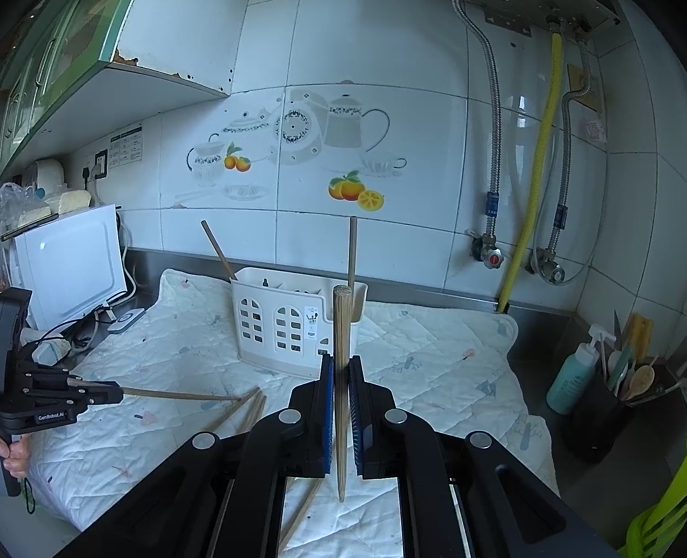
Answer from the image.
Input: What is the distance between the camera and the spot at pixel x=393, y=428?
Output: The spot at pixel x=393, y=428 lies at roughly 0.073 metres from the camera.
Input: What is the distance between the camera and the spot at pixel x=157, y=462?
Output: The spot at pixel x=157, y=462 lies at roughly 0.212 metres from the camera.
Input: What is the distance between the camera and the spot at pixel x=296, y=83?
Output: The spot at pixel x=296, y=83 lies at roughly 0.420 metres from the camera.
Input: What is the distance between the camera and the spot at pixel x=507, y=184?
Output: The spot at pixel x=507, y=184 lies at roughly 0.410 metres from the camera.
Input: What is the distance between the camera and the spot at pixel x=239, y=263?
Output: The spot at pixel x=239, y=263 lies at roughly 0.545 metres from the camera.
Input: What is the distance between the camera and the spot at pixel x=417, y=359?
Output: The spot at pixel x=417, y=359 lies at roughly 0.470 metres from the camera.
